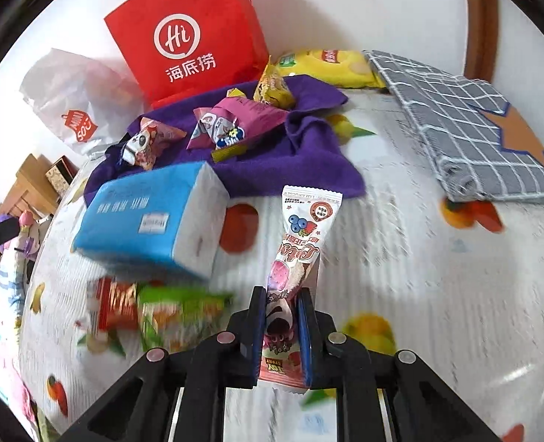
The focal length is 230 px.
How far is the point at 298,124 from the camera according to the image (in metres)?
0.217

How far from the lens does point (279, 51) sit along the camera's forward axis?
1.198 ft

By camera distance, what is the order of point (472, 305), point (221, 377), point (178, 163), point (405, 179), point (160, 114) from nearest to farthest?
1. point (221, 377)
2. point (472, 305)
3. point (405, 179)
4. point (178, 163)
5. point (160, 114)

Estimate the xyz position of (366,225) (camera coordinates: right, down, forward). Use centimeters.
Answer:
(7.6, 0.3, 17.4)

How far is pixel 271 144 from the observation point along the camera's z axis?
0.238m

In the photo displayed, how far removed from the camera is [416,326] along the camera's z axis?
12.1cm

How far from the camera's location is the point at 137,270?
7.21 inches

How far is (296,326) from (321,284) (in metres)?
0.069

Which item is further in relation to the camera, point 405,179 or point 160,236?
point 405,179

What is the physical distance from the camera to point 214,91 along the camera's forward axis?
325 mm

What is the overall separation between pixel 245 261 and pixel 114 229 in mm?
116

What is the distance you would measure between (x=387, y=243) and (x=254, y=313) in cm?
12.3

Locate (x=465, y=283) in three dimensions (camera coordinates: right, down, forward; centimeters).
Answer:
(14.8, 4.5, 12.4)

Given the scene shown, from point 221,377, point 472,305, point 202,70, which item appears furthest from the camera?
point 202,70

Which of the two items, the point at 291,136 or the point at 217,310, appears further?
the point at 291,136

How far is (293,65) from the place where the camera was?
304 millimetres

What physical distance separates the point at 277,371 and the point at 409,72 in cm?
44.4

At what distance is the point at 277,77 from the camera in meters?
0.233

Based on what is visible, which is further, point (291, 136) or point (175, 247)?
point (291, 136)

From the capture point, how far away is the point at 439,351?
0.105 metres

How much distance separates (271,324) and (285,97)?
240mm

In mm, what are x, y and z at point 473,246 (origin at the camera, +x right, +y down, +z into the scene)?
(169, 18, 136)

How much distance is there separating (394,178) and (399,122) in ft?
0.364
